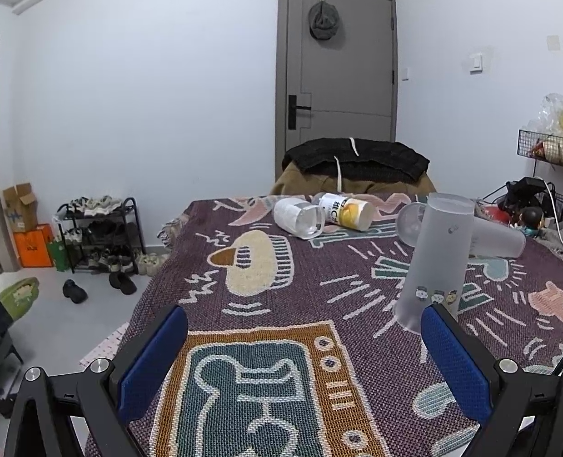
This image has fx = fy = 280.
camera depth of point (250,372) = 10 inches
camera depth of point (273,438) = 7 inches
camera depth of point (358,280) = 16 inches
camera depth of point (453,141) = 50 inches
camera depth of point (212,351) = 11 inches
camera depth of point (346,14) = 60 inches
